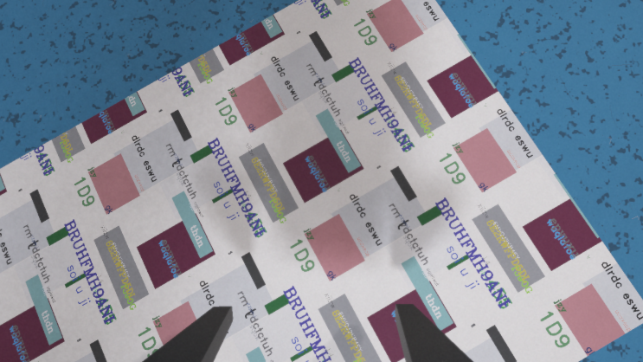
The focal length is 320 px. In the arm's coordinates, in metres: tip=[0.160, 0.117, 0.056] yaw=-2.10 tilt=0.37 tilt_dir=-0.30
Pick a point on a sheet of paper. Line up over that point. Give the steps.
Sheet of paper: at (300, 210)
Where the gripper would land: (322, 297)
Offset right in the image ≈ -0.010 m
Offset up in the image ≈ 0.039 m
Image right, in the arm's axes = (cos(yaw), sin(yaw)) = (cos(-2.10), sin(-2.10)) = (-0.505, -0.863)
Image up, in the arm's axes = (-sin(yaw), cos(yaw)) = (0.863, -0.505)
Move = offset right * image right + offset up * image up = -0.010 * (-0.505, -0.863) + 0.039 * (0.863, -0.505) = (0.039, -0.011) m
Target = tip + move = (0.160, 0.117) + (0.039, -0.011) = (0.199, 0.106) m
Distance to move = sqrt(0.039^2 + (-0.011)^2) = 0.041 m
Lined up before moving (within 0.02 m)? 0.041 >= 0.02, so no
